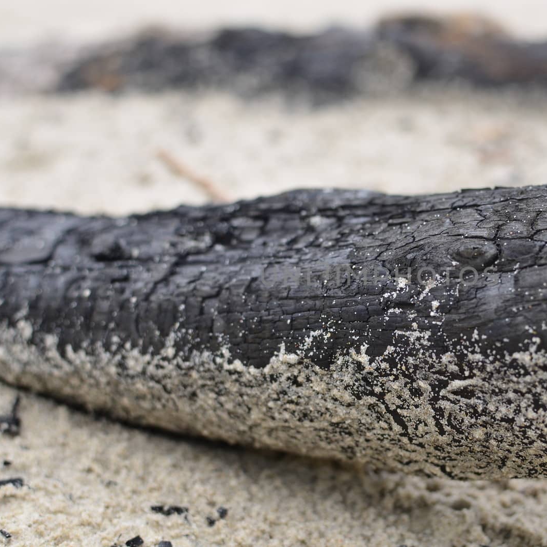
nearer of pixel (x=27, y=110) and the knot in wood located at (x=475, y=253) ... the knot in wood located at (x=475, y=253)
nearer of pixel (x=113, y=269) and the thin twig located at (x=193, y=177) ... pixel (x=113, y=269)
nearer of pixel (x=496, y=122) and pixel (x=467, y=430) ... pixel (x=467, y=430)
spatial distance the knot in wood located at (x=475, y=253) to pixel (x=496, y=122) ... 0.326 m
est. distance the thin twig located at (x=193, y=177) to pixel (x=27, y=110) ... 0.177 m
